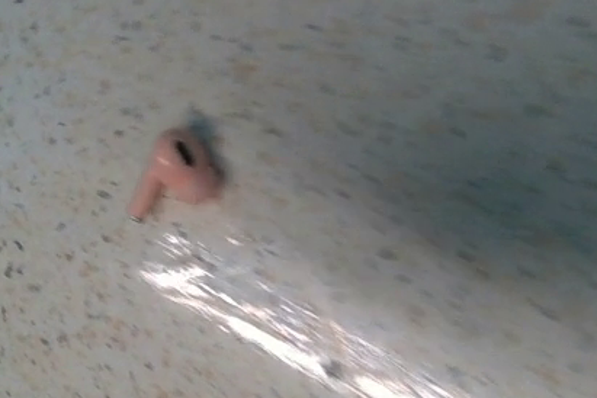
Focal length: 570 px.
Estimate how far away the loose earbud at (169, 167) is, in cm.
16.4
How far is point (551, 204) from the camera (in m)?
0.145
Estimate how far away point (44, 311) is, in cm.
19.1
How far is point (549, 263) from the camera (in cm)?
14.7
